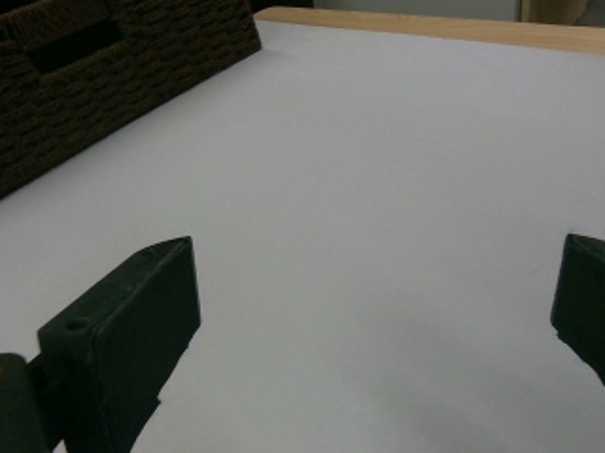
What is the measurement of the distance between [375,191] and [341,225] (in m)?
0.034

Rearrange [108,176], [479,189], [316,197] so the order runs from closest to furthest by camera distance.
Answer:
1. [479,189]
2. [316,197]
3. [108,176]

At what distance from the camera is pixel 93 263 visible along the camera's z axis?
0.289 metres

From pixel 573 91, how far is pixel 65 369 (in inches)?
13.23

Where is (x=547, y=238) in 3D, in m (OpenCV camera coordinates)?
(0.125, 0.006, 0.199)

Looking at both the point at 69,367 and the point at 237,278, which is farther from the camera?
the point at 237,278

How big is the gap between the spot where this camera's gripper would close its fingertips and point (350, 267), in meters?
0.114

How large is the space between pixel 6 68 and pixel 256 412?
0.352 meters

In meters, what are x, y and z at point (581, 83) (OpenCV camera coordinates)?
(0.204, -0.105, 0.281)

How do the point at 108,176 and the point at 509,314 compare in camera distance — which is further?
the point at 108,176

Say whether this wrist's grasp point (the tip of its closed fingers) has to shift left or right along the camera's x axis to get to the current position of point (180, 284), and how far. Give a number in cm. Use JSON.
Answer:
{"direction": "left", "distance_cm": 4.5}

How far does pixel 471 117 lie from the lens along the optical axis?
28.9cm

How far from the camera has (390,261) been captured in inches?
8.60

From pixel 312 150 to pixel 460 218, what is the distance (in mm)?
132

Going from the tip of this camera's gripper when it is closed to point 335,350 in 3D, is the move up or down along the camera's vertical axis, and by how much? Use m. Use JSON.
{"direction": "down", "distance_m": 0.051}

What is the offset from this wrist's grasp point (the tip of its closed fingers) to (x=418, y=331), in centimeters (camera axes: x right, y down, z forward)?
(3.5, 4.2, 7.4)

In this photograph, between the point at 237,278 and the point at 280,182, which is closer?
the point at 237,278

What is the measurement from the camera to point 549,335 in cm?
16.6

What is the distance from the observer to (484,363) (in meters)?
0.166

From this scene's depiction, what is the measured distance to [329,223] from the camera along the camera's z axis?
9.94 inches

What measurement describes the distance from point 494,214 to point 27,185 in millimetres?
404

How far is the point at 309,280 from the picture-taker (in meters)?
0.226

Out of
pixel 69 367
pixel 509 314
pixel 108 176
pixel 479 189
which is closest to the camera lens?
pixel 69 367

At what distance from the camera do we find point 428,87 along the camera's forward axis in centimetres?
33.6

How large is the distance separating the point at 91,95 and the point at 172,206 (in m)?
0.177

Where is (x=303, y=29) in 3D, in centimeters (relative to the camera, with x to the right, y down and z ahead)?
(0.2, -25.0, 51.9)

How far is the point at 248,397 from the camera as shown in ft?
0.616
